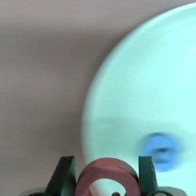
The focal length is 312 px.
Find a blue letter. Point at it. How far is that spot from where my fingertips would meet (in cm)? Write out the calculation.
Where the fingertips would meet: at (105, 173), depth: about 16.4 cm
Blue letter: at (161, 151), depth: about 24.9 cm
Ahead = object depth - fingertip depth = 24.9 - 16.4 = 8.5 cm
Right of the fingertips: about 3.9 cm
Down from the fingertips: about 1.4 cm
Total distance = sqrt(ahead^2 + right^2 + down^2) = sqrt(8.5^2 + 3.9^2 + 1.4^2) = 9.5 cm
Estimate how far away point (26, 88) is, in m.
0.258
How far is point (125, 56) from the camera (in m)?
0.230
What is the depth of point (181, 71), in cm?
24.5
